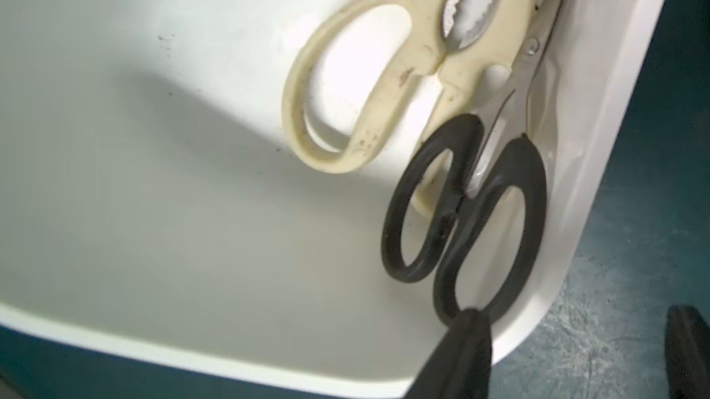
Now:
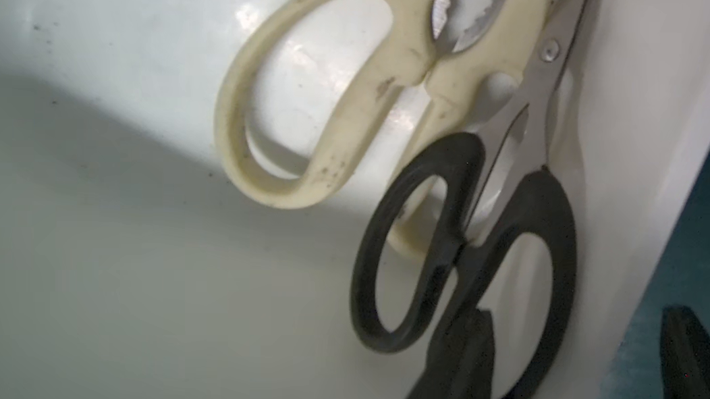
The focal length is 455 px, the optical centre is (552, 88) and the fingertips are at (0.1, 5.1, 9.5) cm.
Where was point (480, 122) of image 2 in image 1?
[479, 105]
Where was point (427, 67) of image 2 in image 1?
[439, 60]
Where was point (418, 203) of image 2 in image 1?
[434, 172]
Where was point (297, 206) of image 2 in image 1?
[341, 171]
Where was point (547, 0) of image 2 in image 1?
[531, 6]
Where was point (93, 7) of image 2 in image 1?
[195, 28]
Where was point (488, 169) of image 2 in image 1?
[485, 141]
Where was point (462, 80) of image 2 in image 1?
[466, 70]
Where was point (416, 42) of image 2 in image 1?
[429, 40]
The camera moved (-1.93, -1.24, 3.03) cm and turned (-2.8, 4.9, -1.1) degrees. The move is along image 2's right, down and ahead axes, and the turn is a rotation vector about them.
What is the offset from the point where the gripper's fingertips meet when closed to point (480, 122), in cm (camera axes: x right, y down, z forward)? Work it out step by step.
Same point in image 1: (479, 105)
Lens distortion: small
Without the rotation = (479, 105) rotated by (2.8, -4.9, 1.1) degrees = (438, 81)
Parallax in x = 438 - 480 = -42 px
Pixels from centre = 438 - 552 = -114 px
Depth = (focal length · move right - pixels from centre · move ahead) / parallax = (455 · (-1.93) - (-114) · 3.03) / (-42) = (-878.15 - (-345.42)) / (-42) = -532.73 / (-42) = 12.7 cm
Right of the camera = (x - centre x) · depth / focal length = (480 - 552) · 12.7 / 455 = -2.0 cm
Down from the camera = (y - centre y) · depth / focal length = (122 - 88) · 12.7 / 455 = 0.9 cm
Offset = (right, down, depth) - fingertips = (-2.0, 0.9, 12.7) - (0.1, 5.1, 9.5) = (-2.1, -4.2, 3.2) cm
Would the fingertips close on that exact spot? no
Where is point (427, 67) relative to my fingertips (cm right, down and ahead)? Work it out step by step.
Same point in image 1: (439, 60)
Lens distortion: small
Without the rotation = (439, 60) rotated by (2.8, -4.9, 1.1) degrees = (397, 34)
Parallax in y = 34 - 67 = -33 px
Pixels from centre = 34 - 88 = -54 px
Depth = (focal length · move down - pixels from centre · move ahead) / parallax = (455 · (-1.24) - (-54) · 3.03) / (-33) = (-564.2 - (-163.62)) / (-33) = -400.58 / (-33) = 12.1 cm
Right of the camera = (x - centre x) · depth / focal length = (427 - 552) · 12.1 / 455 = -3.3 cm
Down from the camera = (y - centre y) · depth / focal length = (67 - 88) · 12.1 / 455 = -0.6 cm
Offset = (right, down, depth) - fingertips = (-3.3, -0.6, 12.1) - (0.1, 5.1, 9.5) = (-3.4, -5.7, 2.6) cm
Would the fingertips close on that exact spot? no
